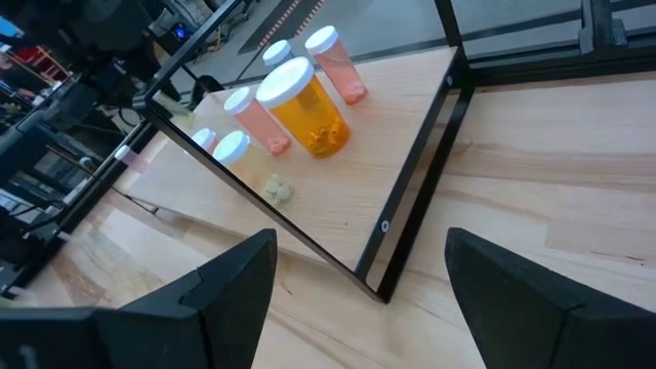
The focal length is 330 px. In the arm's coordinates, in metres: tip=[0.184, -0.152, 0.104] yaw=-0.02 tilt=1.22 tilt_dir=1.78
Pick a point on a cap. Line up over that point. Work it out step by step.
Cap: pixel (231, 149)
Spot straight below the gripper: (458, 350)
Error right in the image ≈ -0.083 m
Error up in the image ≈ 0.105 m
Image right, in the arm's axes = (cos(yaw), sin(yaw)) = (cos(-0.02), sin(-0.02)) = (1.000, -0.020)
Image up, in the arm's axes = (-sin(yaw), cos(yaw)) = (0.020, 1.000)
Move = error right × image right + error up × image up = -0.083 × (1.000, -0.020) + 0.105 × (0.020, 1.000) = (-0.081, 0.107) m
Goal = tip + move = (0.184, -0.152) + (-0.081, 0.107) = (0.103, -0.045) m
Length of the move = √((-0.081)² + 0.107²) = 0.134 m
Lined up before moving (within 0.02 m)? 0.134 ≥ 0.02, so no
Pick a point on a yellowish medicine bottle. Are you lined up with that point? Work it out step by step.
Yellowish medicine bottle: pixel (292, 95)
Spot straight below the gripper: (458, 350)
Error right in the image ≈ -0.038 m
Error up in the image ≈ 0.131 m
Image right, in the arm's axes = (cos(yaw), sin(yaw)) = (cos(-0.02), sin(-0.02)) = (1.000, -0.020)
Image up, in the arm's axes = (-sin(yaw), cos(yaw)) = (0.020, 1.000)
Move = error right × image right + error up × image up = -0.038 × (1.000, -0.020) + 0.131 × (0.020, 1.000) = (-0.035, 0.132) m
Goal = tip + move = (0.184, -0.152) + (-0.035, 0.132) = (0.149, -0.020) m
Length of the move = √((-0.035)² + 0.132²) = 0.137 m
Lined up (within 0.02 m)? 0.137 ≥ 0.02, so no
